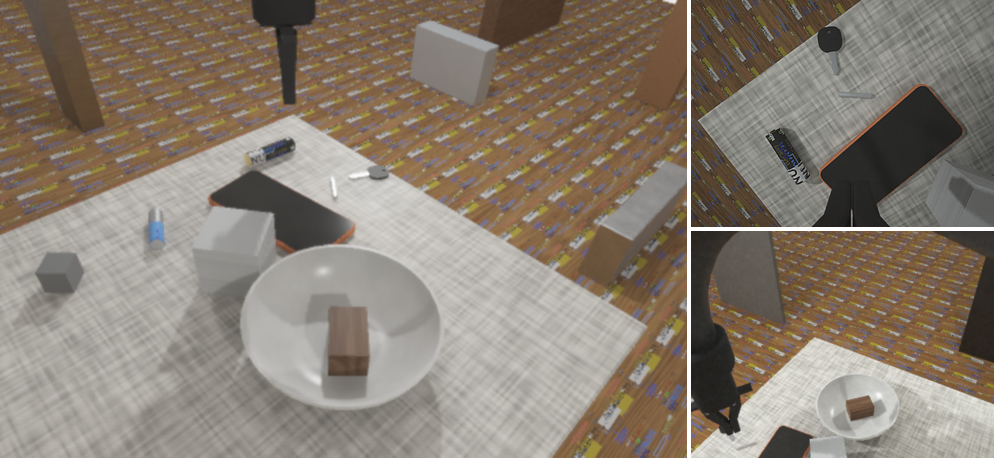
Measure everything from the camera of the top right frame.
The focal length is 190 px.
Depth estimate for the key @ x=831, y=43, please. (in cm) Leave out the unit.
20.3
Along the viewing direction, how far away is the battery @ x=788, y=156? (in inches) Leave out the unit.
8.2
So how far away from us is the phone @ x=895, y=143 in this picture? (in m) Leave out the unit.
0.212
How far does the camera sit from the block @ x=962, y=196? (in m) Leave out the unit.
0.176
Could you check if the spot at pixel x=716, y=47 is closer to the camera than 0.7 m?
No.
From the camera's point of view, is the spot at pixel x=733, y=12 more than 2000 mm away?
No.
